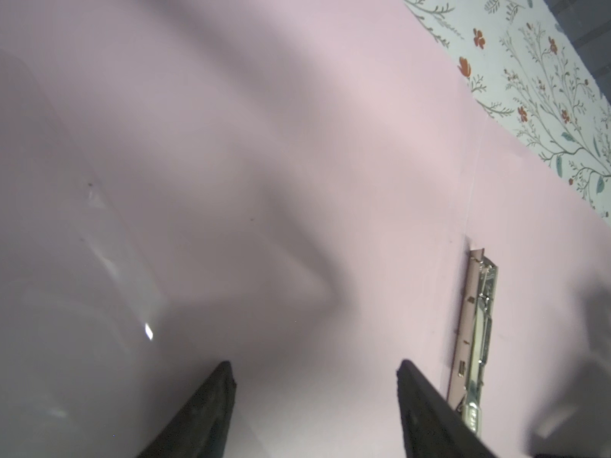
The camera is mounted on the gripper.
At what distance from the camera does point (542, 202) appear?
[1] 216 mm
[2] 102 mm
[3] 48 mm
1
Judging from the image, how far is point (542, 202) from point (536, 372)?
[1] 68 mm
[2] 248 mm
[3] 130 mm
3
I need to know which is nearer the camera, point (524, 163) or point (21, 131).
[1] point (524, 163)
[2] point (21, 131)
2
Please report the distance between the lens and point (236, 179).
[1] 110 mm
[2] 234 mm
1
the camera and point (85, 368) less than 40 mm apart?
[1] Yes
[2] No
2
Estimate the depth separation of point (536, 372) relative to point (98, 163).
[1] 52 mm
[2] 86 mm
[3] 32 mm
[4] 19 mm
2
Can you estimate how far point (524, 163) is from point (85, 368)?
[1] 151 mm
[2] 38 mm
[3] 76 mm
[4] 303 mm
4
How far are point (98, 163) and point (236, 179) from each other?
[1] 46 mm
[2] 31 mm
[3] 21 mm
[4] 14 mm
1
